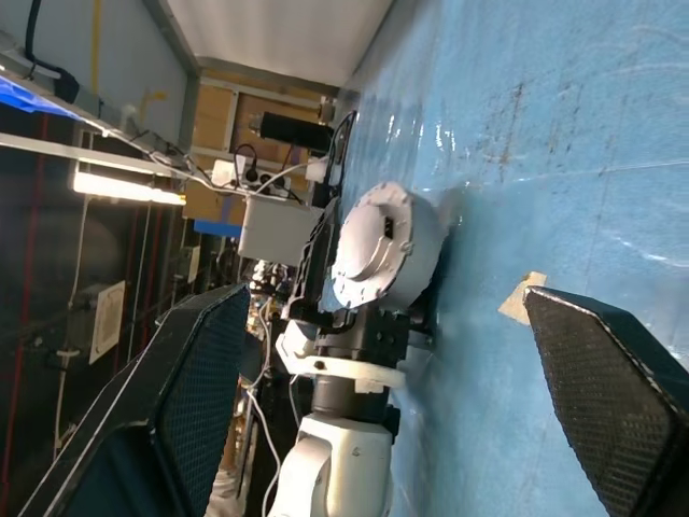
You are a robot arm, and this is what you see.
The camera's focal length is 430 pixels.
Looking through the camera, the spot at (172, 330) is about 3.0 inches away.
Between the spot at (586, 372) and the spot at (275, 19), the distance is 34.8 inches.
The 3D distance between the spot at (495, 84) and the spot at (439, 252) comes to 4.4 inches.
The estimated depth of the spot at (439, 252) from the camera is 11.6 inches.
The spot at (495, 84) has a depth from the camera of 10.2 inches.
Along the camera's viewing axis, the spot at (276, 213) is 29.1 inches out.
